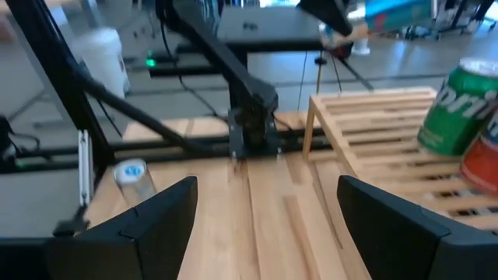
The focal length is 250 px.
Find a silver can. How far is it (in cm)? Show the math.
Position in the image: (132, 175)
Edge pixels: (120, 187), (148, 173)
Span in the image = √((148 - 120)² + (187 - 173)²) = 31 px
Real span ≈ 4.6 cm
Distance = focal length · real span / span in the image = 250 · 4.6 / 31 = 37.1 cm
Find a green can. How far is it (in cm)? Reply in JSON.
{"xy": [464, 105], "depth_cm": 30.0}
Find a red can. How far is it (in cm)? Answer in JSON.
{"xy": [479, 163], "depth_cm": 29.3}
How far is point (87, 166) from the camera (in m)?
0.532
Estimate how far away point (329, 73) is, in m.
2.882
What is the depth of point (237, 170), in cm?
57.8
